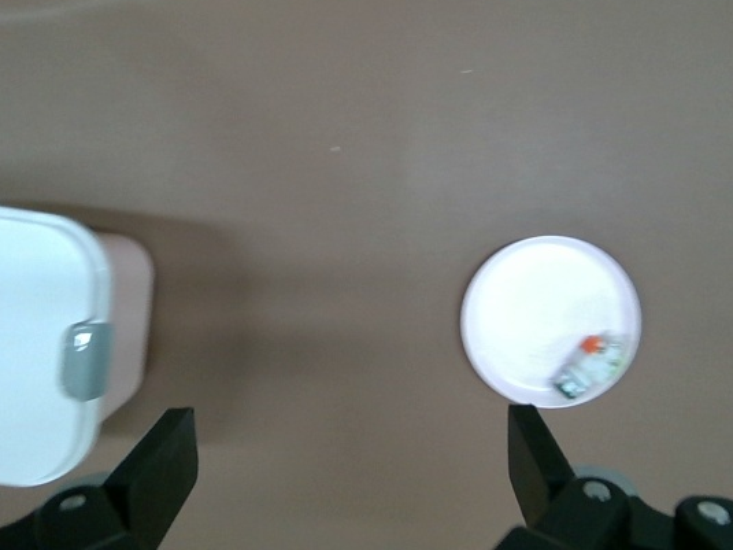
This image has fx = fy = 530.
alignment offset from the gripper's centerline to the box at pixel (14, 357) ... 309 millimetres to the left and 90 millimetres down
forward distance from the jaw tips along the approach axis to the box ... 285 millimetres
